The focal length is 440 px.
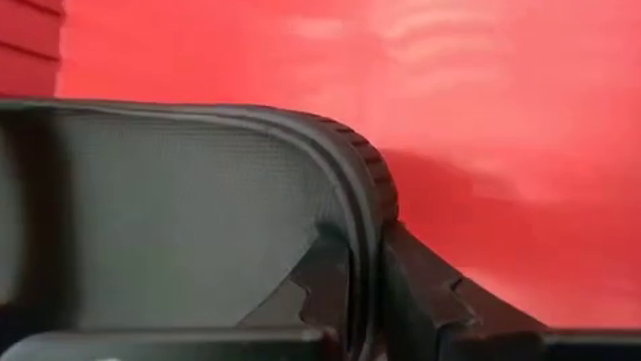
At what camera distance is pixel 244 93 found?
0.782 feet

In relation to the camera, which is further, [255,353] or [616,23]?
[616,23]

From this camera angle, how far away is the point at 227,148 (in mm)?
120

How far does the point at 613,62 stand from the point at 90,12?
0.29m

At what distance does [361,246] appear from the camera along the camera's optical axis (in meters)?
0.09

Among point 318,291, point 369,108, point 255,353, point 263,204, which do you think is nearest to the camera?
point 255,353

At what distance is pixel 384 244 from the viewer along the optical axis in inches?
3.70

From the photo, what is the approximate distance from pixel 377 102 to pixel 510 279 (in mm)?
99

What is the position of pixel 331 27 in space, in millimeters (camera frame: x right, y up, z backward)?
(6, 79, -223)

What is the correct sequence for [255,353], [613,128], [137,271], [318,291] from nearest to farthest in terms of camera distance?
[255,353] < [318,291] < [137,271] < [613,128]

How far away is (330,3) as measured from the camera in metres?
0.22

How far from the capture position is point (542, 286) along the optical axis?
0.17m

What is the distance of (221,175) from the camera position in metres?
0.12

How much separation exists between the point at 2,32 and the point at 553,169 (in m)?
0.30

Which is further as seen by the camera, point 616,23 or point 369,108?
point 369,108

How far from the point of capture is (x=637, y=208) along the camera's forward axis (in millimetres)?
162

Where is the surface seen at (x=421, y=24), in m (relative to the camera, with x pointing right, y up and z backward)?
(0.048, 0.074, -0.203)

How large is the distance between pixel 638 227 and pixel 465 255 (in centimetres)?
6.5

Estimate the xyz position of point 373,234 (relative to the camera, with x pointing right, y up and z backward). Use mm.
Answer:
(11, -11, -92)

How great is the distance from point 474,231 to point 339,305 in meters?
0.14

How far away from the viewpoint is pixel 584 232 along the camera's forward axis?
6.68 inches

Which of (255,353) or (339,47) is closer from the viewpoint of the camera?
(255,353)

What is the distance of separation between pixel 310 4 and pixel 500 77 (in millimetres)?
106
